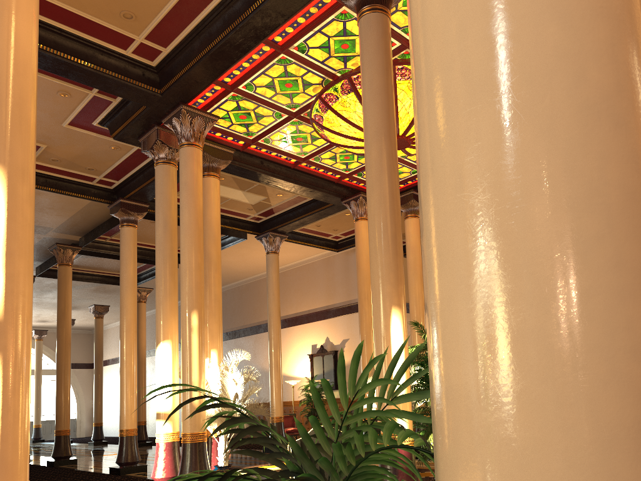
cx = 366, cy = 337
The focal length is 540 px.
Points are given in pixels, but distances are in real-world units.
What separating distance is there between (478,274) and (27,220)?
3255mm

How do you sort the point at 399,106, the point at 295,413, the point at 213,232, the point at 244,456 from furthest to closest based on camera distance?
the point at 295,413
the point at 244,456
the point at 213,232
the point at 399,106

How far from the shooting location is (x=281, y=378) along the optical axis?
14.6 m

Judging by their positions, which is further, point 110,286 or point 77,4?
point 110,286

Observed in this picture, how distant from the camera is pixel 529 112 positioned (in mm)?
688

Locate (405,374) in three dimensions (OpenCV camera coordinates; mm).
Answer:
(421, 363, 5389)

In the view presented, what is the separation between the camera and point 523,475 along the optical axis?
0.65 meters

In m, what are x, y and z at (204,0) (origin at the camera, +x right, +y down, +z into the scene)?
(-2.00, -4.11, 6.63)

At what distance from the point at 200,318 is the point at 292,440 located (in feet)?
24.3

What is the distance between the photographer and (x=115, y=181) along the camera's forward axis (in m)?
11.6

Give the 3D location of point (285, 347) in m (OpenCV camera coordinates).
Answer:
(-2.83, 0.38, 19.90)

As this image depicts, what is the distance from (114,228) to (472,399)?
15.8 m

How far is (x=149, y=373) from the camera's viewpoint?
27394 millimetres

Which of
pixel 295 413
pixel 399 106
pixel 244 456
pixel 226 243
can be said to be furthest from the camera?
pixel 295 413

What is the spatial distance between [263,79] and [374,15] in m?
3.04

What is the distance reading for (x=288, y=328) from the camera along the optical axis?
65.1 feet

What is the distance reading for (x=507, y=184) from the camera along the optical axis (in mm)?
690

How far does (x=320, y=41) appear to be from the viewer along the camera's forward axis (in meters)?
7.50

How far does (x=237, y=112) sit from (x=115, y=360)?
24.6 m

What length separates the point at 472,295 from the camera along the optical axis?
2.34 ft

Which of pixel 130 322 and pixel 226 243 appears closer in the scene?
pixel 130 322

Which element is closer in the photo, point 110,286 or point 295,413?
point 295,413

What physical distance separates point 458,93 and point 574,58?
149 mm
